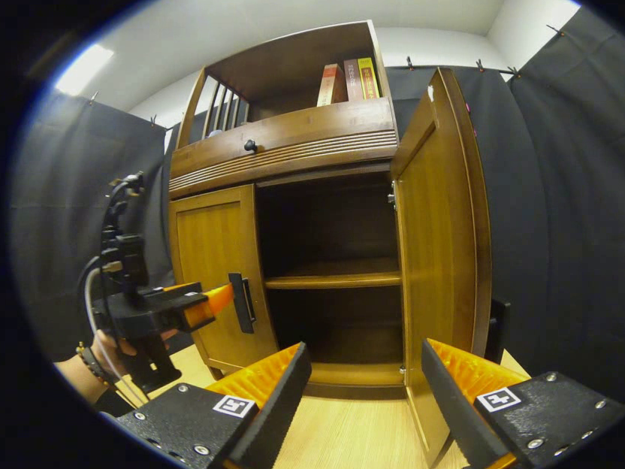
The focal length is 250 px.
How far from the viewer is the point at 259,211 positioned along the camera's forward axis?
523mm

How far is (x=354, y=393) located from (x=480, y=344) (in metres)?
0.61

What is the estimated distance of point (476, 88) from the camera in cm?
76.6

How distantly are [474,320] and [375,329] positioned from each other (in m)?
0.75

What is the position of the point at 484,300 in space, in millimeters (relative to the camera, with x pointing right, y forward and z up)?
(96, 107, -44)

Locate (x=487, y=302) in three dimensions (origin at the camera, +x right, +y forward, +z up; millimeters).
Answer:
(98, 107, -46)

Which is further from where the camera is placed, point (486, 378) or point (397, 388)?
point (397, 388)

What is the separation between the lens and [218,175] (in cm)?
53.2

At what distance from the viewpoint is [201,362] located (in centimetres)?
75.6

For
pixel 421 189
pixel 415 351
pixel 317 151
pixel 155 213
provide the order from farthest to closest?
pixel 155 213 → pixel 317 151 → pixel 415 351 → pixel 421 189

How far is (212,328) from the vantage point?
22.37 inches

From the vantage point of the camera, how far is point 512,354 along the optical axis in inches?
28.47

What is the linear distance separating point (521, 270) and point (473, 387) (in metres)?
1.06

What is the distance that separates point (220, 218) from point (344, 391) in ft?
2.04

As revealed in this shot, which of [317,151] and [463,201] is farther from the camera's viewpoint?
[317,151]

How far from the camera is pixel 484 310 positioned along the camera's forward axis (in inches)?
4.21

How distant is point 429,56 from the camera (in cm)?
85.6

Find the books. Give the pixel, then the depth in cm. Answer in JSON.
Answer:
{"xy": [350, 79], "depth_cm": 57.7}
